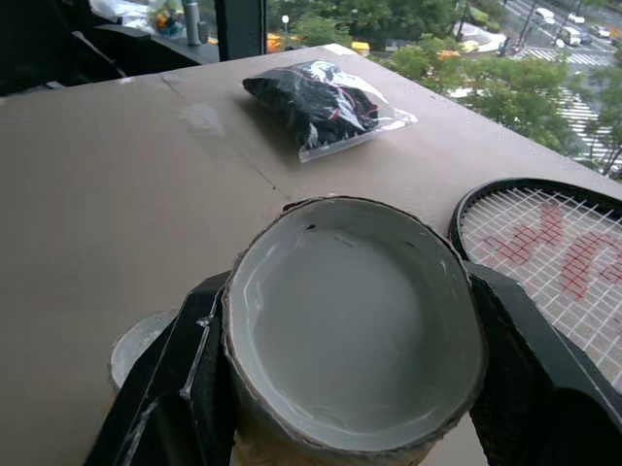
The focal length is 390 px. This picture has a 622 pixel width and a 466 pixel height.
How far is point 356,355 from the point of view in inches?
2.98

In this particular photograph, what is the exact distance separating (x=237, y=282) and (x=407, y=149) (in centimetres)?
46.1

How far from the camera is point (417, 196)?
1.390 ft

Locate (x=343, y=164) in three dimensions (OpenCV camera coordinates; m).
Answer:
(0.045, -0.083, 0.465)

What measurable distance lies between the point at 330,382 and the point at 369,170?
0.405m

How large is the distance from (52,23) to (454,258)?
3.500 ft

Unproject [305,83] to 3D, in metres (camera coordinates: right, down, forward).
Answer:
(-0.001, -0.193, 0.495)

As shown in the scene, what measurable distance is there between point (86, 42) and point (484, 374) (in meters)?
1.038

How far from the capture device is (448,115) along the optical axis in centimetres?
58.1

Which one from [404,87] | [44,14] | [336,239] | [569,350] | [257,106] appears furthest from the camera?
[44,14]

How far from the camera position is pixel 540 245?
36.3cm

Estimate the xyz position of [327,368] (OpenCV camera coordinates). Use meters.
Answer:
(0.004, 0.026, 0.074)

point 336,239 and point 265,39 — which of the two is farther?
point 265,39

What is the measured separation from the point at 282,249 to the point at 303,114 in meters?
0.394

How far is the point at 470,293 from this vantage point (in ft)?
0.252

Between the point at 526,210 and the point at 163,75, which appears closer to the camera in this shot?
the point at 526,210

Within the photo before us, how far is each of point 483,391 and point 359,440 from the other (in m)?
0.027

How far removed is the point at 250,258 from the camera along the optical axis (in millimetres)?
81

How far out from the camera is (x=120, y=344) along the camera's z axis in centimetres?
18.7

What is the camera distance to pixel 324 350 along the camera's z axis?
76mm

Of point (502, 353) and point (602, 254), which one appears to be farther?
point (602, 254)

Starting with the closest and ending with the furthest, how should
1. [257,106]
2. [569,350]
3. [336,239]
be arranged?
[569,350]
[336,239]
[257,106]

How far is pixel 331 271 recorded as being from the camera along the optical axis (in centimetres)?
8.5
